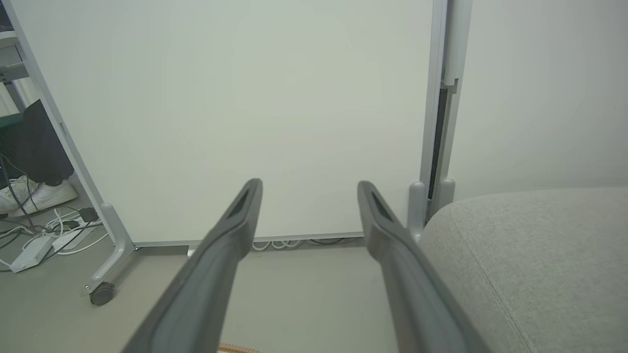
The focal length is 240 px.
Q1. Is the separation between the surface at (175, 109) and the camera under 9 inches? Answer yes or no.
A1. no

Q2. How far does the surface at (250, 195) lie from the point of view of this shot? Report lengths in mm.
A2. 95 millimetres

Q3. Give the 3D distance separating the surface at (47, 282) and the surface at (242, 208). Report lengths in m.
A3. 1.179 metres

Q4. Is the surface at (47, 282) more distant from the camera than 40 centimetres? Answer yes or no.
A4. yes

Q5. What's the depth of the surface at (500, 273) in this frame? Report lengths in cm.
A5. 26.0 centimetres

